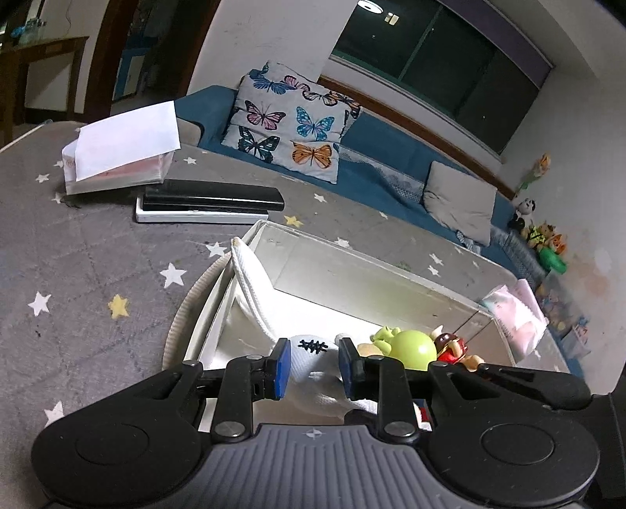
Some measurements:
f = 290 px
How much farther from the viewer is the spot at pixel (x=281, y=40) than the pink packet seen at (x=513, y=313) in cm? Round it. about 96 cm
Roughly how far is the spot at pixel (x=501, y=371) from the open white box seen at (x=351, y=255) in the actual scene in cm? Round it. about 15 cm
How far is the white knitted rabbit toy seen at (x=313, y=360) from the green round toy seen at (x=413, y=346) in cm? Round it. about 11 cm
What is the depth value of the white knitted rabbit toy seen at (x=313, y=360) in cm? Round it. about 15 cm
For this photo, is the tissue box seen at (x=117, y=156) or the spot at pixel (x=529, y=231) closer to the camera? the tissue box seen at (x=117, y=156)
